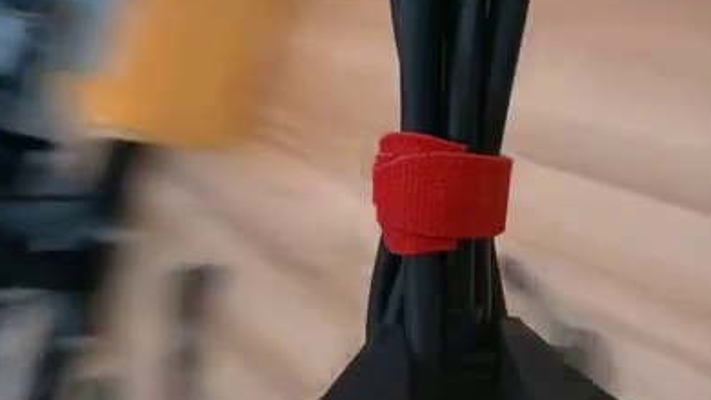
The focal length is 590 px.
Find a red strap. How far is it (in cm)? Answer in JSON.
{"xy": [440, 191], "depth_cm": 8.9}
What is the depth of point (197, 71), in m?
0.401
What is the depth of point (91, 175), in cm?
55.5
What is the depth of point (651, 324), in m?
0.239
